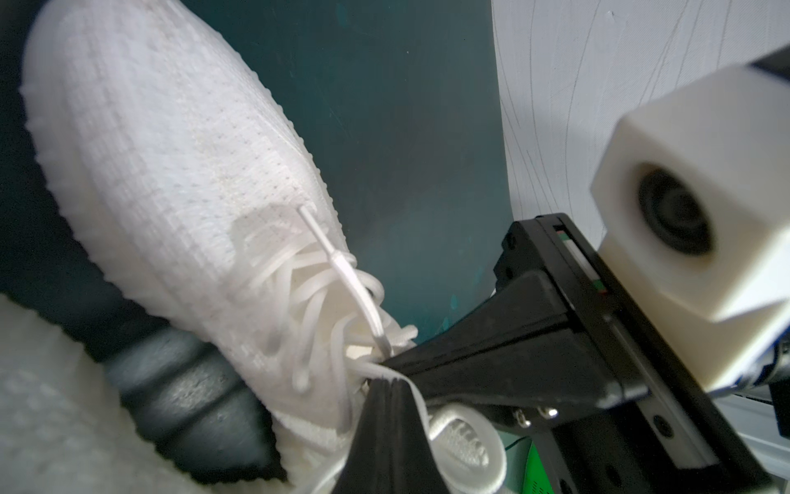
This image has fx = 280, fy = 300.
The shoe at (185, 184) — how far ahead of the fingertips along the approach axis? Use m. A rough figure will do.
0.02
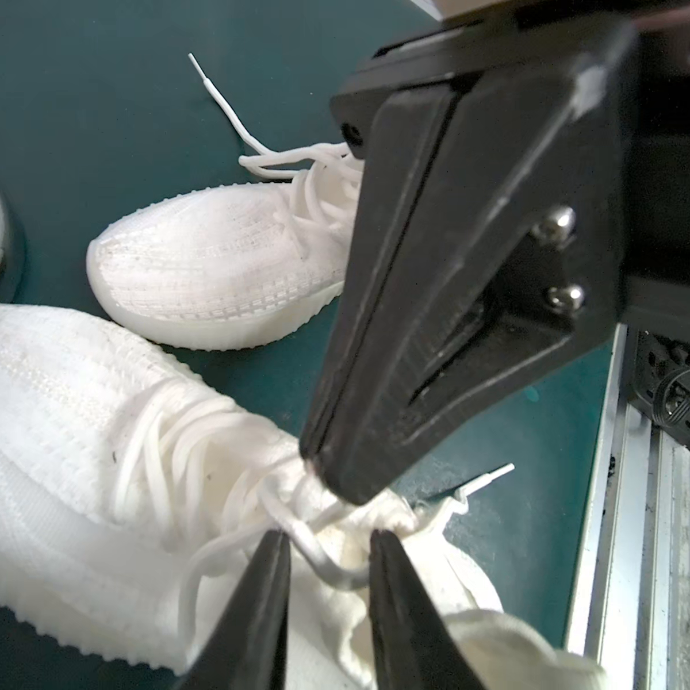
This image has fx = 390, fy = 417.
The shoe at (101, 478) — how far ahead of the fingertips along the approach axis? Use m. A rough figure will do.
0.03
